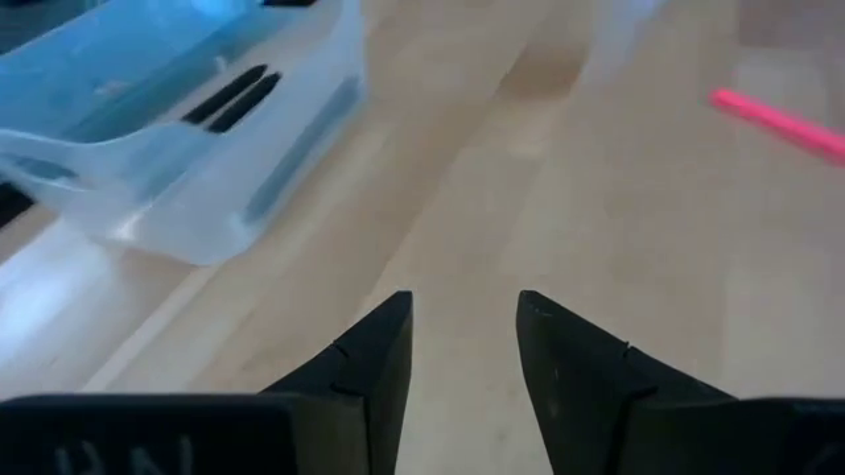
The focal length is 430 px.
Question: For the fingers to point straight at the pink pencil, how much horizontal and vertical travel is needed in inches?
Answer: 7.5 right, then 1.3 up

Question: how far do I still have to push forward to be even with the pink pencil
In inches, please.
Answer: 5.3

